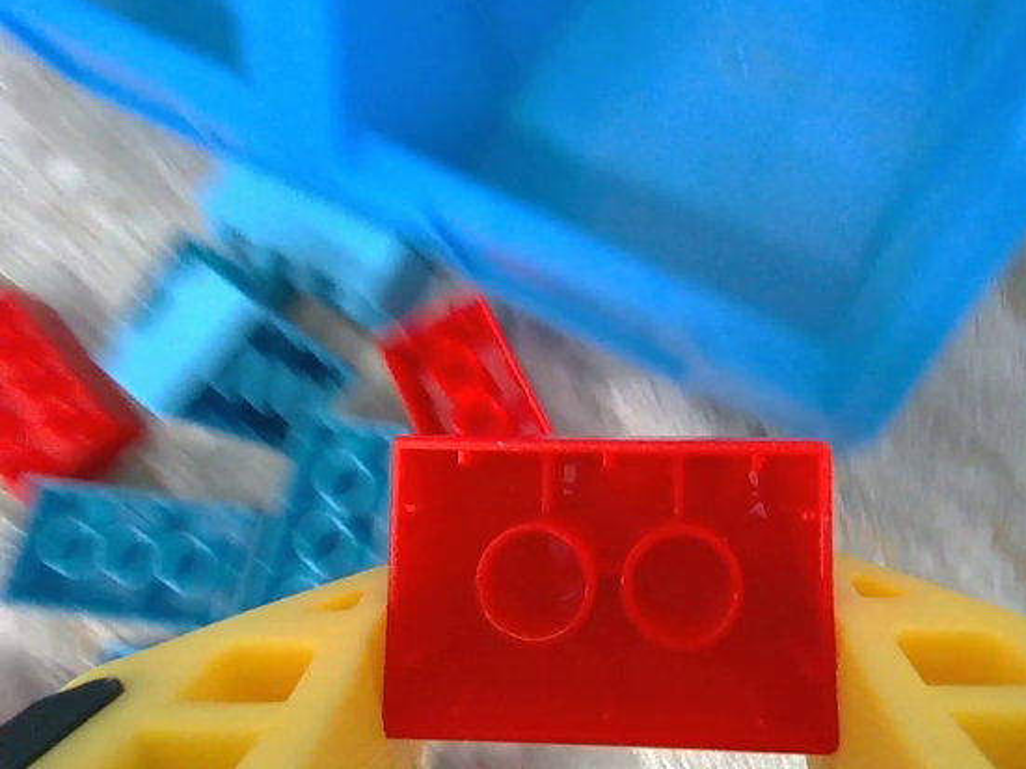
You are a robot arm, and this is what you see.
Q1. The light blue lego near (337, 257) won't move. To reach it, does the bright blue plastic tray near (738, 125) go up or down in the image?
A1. down

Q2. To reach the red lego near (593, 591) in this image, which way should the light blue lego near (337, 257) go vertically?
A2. down

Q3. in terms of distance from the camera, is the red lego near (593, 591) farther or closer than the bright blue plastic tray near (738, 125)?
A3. closer

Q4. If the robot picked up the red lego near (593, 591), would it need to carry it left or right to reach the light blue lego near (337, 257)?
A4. left

